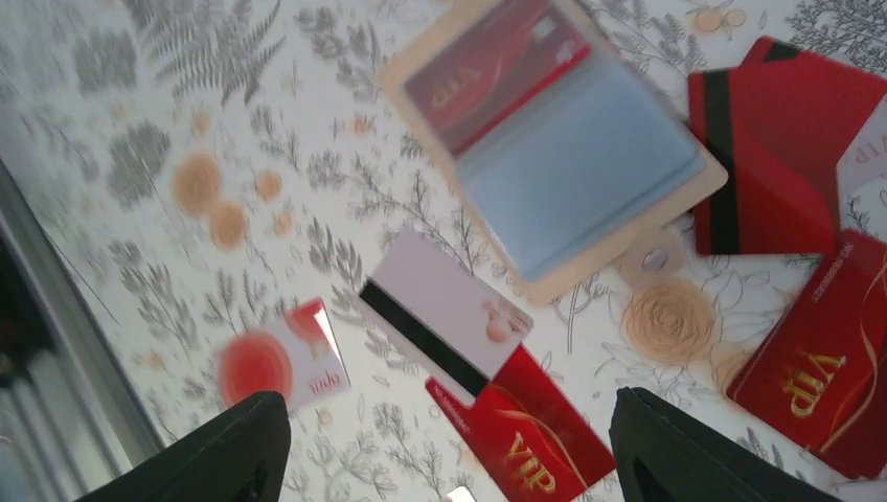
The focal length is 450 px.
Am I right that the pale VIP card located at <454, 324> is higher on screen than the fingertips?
yes
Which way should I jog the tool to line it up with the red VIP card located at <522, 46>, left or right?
right
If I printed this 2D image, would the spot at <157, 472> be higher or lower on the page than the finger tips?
lower
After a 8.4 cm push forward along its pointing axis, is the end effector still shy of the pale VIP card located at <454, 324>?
yes
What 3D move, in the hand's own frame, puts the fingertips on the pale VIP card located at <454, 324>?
0.1 cm to the left, 6.0 cm down and 12.2 cm forward
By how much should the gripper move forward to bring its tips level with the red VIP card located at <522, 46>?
18.1 cm
